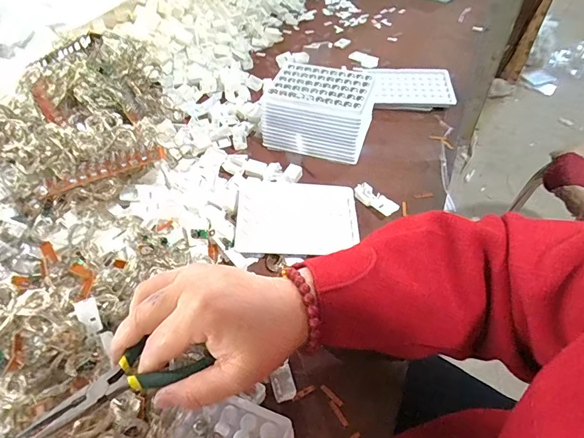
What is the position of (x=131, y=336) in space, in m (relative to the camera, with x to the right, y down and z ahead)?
(-0.104, 0.076, 0.258)

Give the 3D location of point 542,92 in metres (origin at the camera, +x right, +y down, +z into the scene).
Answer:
(1.420, -0.719, 2.268)

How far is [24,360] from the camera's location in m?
0.31

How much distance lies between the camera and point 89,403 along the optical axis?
0.784 feet

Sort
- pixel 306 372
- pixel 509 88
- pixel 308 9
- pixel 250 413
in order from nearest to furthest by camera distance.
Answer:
pixel 250 413 < pixel 306 372 < pixel 308 9 < pixel 509 88

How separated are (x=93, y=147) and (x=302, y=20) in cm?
57.7

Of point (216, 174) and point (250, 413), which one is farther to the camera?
point (216, 174)

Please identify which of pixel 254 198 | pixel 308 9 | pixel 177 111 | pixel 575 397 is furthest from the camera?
pixel 308 9

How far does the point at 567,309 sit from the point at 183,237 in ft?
1.12

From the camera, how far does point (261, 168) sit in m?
0.50

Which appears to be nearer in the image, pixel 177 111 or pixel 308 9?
pixel 177 111

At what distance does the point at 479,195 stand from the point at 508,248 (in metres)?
1.35

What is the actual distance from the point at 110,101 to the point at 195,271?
27.2cm

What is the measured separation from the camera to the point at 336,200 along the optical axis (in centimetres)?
46.0

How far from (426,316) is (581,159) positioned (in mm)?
874

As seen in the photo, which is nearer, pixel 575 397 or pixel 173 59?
pixel 575 397

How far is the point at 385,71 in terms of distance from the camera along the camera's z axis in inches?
25.00

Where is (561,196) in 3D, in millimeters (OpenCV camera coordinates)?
(587, -50, 873)

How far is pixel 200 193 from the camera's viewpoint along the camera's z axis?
0.47 meters

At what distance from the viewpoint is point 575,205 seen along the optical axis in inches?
33.14

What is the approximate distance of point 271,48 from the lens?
734 millimetres

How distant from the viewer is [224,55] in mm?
672

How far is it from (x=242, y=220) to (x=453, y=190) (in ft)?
4.36
